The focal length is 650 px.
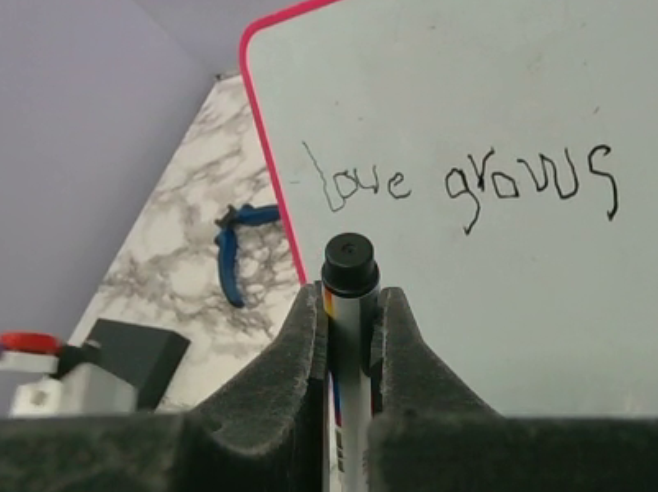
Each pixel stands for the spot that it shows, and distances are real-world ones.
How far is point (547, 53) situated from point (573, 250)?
9.2 centimetres

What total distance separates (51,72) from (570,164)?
2.588 ft

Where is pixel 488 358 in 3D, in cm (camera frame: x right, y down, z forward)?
(8.8, 6.2, 35.2)

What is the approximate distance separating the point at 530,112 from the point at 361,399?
199 millimetres

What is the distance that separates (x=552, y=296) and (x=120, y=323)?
0.538 m

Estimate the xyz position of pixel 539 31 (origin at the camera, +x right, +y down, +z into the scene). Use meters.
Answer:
(0.092, -0.094, 0.270)

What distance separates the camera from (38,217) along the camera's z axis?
859 mm

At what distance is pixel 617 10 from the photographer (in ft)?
0.805

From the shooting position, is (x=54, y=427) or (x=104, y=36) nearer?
(x=54, y=427)

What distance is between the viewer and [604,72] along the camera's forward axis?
25.7 cm

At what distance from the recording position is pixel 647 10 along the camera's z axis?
0.238 m

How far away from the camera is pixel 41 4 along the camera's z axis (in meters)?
0.872

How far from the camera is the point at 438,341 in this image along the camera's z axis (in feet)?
1.223

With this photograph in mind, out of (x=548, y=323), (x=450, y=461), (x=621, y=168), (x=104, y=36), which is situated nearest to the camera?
(x=450, y=461)

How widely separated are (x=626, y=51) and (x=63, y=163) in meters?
0.794

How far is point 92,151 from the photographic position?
91.6 cm

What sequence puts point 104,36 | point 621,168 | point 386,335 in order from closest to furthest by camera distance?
1. point 386,335
2. point 621,168
3. point 104,36

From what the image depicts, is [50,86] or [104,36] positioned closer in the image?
[50,86]

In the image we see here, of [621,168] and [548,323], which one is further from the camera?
[548,323]

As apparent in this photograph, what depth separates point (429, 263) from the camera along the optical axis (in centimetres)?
35.7

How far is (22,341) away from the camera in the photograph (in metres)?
0.265

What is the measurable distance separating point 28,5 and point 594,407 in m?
0.853

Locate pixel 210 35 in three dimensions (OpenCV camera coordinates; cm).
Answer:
(-17.9, -32.3, 99.0)
